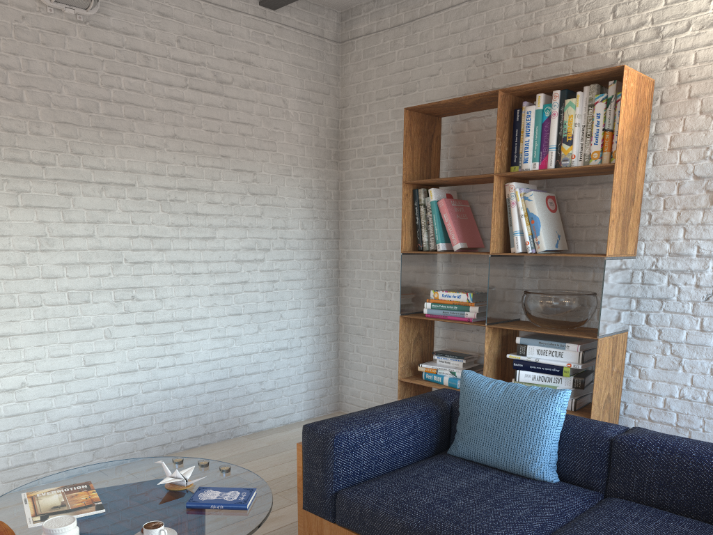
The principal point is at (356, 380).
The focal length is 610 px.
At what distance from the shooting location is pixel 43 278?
10.9 feet

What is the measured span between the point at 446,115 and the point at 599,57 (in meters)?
0.95

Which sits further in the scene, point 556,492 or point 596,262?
point 596,262

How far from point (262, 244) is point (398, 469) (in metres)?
2.22

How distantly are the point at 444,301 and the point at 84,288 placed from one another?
6.96ft

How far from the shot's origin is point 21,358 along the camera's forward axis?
3.31m

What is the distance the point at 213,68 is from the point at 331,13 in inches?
45.1

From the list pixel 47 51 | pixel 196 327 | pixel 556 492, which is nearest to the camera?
pixel 556 492

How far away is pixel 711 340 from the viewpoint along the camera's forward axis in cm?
304

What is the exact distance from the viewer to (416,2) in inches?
156

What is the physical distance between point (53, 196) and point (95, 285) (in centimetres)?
52

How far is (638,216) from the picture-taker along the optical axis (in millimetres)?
3127

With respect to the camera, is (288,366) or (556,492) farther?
(288,366)

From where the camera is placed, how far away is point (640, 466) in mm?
2370

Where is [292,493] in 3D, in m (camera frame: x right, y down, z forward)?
(-0.36, 0.64, 3.43)

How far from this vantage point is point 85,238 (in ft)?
11.3

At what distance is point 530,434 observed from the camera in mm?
2537

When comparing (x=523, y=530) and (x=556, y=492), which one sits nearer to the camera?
(x=523, y=530)

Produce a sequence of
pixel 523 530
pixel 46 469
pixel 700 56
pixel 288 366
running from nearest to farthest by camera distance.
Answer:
1. pixel 523 530
2. pixel 700 56
3. pixel 46 469
4. pixel 288 366

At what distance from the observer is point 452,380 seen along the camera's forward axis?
12.4ft

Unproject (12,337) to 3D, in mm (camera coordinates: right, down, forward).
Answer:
(-1852, -232, 3264)

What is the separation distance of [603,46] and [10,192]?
3192 millimetres

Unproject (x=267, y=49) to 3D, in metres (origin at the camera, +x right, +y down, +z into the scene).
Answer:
(-0.60, -2.22, 4.07)
